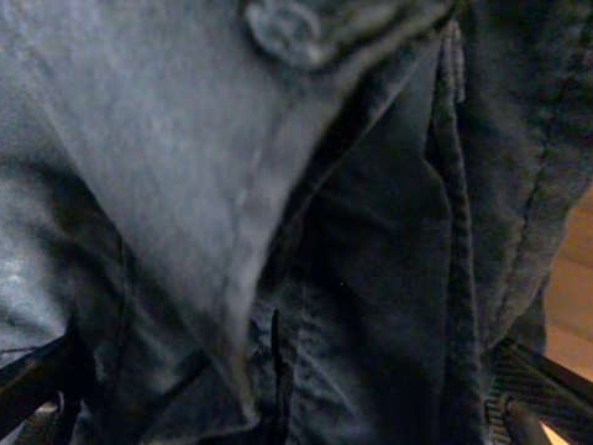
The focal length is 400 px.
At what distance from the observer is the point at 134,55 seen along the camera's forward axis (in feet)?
0.250

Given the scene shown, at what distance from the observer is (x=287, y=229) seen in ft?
0.266

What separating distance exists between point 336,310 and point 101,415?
56 mm

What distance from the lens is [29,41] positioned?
0.080 metres

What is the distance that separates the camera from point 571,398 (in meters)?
0.070

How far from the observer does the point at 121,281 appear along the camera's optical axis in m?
0.088

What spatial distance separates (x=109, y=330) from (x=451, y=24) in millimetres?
94

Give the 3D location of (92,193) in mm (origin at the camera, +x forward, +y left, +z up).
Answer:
(87, 46, 6)

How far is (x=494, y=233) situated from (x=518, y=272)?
1.0cm

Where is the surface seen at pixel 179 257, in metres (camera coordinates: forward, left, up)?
(0.082, 0.024, -0.007)

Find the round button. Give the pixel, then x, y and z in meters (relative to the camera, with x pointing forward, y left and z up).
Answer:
(288, 22), at (0.075, 0.002, 0.037)

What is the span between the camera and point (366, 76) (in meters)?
0.077

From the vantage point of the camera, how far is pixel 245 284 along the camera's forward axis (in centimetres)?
8.1

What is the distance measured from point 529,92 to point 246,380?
0.080 metres

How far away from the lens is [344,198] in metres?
0.084
